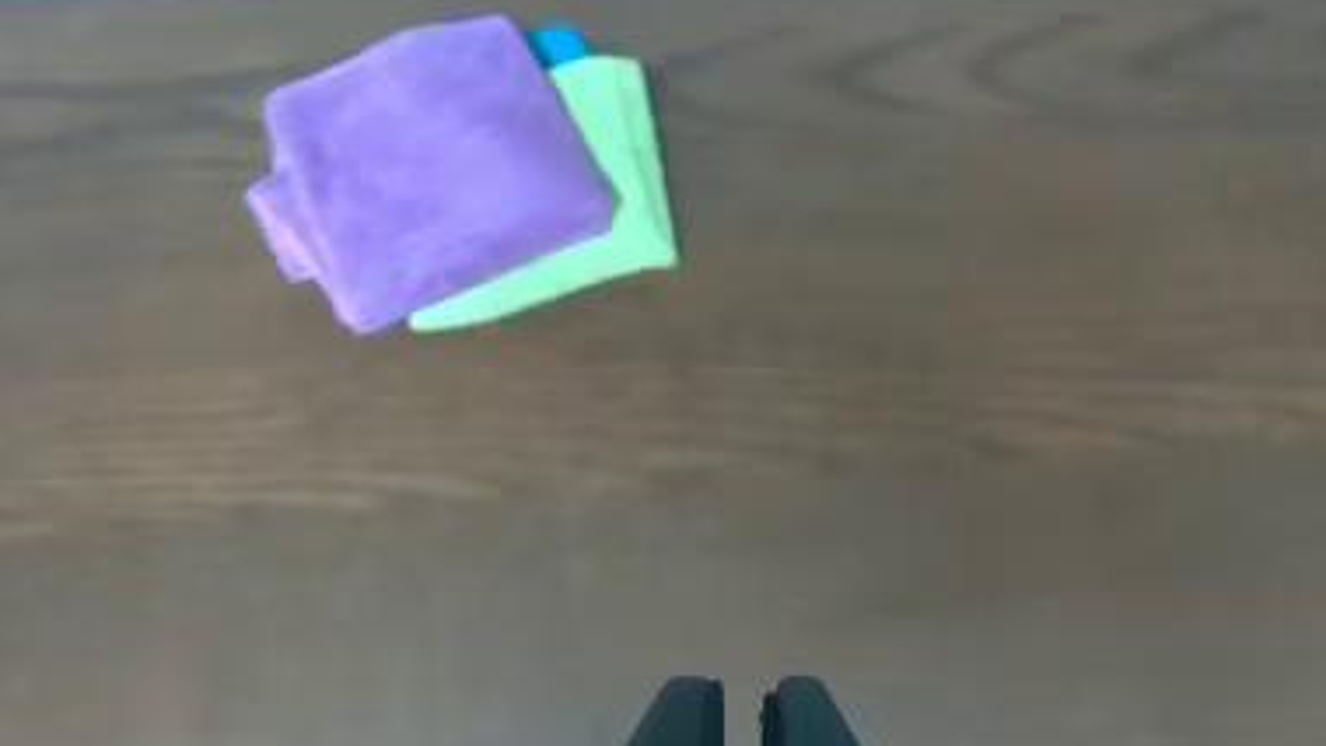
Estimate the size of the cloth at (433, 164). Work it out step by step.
Real size: about 16.3 cm
Edge pixels: (270, 241), (562, 104)
Size in pixels = sqrt((562 - 270)^2 + (241 - 104)^2) = 323 px
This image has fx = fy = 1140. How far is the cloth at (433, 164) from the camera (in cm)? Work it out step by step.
Distance from the camera = focal length * real size / size in pixels = 1140 * 16.3 / 323 = 57.5 cm
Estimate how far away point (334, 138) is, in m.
0.574
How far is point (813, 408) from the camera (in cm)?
60.9
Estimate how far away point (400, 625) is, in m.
0.554
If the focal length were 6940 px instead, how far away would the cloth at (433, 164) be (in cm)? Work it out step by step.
Distance from the camera = focal length * real size / size in pixels = 6940 * 16.3 / 323 = 350.2 cm
